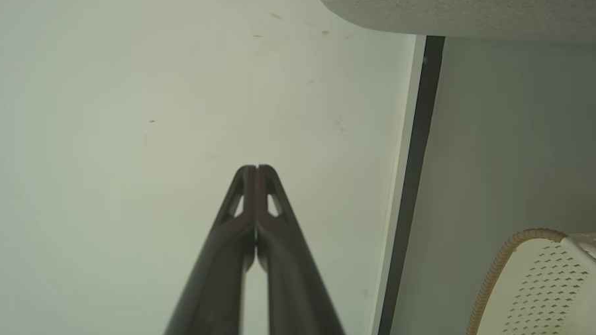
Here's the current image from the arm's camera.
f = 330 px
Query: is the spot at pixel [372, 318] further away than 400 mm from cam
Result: Yes.
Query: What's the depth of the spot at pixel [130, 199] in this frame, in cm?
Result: Its depth is about 67.1 cm.
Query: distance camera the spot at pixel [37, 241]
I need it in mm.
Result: Depth: 660 mm.
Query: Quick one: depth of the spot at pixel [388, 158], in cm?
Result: 74.5 cm from the camera.
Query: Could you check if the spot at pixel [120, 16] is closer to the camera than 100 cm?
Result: Yes.
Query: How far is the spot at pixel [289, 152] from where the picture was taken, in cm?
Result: The depth is 69.2 cm.
